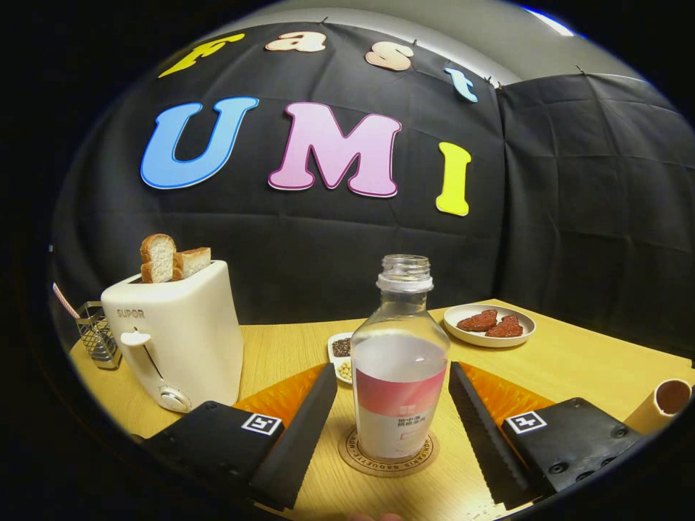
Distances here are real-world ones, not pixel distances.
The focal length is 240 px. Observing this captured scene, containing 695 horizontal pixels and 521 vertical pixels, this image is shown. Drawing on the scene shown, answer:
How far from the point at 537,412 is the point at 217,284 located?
1.007ft

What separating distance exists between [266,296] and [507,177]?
1088 mm

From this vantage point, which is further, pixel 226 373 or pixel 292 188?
pixel 292 188

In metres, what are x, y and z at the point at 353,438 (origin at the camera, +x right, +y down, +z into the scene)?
(-0.007, 0.191, 0.164)

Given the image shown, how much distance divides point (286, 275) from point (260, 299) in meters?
0.089

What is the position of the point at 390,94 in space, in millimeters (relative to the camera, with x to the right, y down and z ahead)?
(95, -614, 573)

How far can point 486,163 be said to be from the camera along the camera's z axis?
0.775 m

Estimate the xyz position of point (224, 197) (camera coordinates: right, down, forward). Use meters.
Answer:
(-0.282, -0.157, 0.462)

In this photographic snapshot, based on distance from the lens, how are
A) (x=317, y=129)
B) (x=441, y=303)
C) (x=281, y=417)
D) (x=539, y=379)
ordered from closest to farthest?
1. (x=281, y=417)
2. (x=539, y=379)
3. (x=317, y=129)
4. (x=441, y=303)

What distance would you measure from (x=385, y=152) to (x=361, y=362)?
2.071 feet

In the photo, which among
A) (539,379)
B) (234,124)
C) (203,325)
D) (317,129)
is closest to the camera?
(203,325)

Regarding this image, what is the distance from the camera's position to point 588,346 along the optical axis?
250 mm

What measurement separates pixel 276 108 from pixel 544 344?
0.854 m

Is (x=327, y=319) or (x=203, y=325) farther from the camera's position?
(x=327, y=319)

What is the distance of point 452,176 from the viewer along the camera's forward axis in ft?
2.303

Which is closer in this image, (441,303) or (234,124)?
(234,124)

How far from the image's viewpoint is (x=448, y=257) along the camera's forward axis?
73.0 cm

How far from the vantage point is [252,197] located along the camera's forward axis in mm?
488

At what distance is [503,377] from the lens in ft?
0.792

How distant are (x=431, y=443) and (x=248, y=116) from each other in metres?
0.738

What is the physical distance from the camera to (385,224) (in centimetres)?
62.2

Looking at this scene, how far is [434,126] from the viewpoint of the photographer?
0.653 m

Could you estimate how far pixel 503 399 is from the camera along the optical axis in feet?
0.246
